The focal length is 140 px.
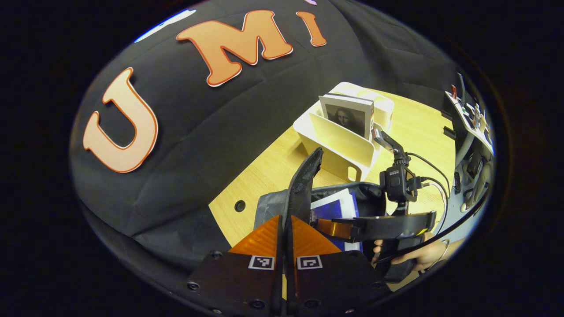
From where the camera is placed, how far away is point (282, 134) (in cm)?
68.4

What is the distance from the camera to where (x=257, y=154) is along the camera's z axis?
64.1cm

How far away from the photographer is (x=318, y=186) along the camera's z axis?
1.546ft

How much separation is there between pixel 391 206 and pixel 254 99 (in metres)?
0.612

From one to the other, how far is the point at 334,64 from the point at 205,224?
117.4 cm

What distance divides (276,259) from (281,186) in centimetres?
45.9

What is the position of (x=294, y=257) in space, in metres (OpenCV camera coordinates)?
(0.008, 0.069, 0.069)

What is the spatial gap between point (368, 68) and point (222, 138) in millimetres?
1029

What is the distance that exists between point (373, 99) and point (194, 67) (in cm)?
63.2

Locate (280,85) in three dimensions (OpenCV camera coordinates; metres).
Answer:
(-0.003, -0.343, 0.485)

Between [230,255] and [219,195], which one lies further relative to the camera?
[219,195]

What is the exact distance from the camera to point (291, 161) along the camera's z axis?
1.877 feet

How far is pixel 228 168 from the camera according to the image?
0.560 m

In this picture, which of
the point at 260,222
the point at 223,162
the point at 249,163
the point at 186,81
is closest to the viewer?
the point at 186,81

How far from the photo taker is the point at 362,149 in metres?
0.376

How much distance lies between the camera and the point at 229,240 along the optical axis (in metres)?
0.448

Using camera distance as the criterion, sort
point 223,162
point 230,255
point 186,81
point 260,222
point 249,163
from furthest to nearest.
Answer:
point 249,163
point 223,162
point 260,222
point 186,81
point 230,255

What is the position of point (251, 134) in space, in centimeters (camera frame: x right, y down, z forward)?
(-11.6, -12.0, 54.7)

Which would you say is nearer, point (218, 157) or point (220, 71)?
point (220, 71)

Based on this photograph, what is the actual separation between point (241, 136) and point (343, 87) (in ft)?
1.551

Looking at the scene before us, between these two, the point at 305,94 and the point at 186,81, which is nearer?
the point at 186,81

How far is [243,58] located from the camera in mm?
325

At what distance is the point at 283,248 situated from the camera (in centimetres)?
8.2
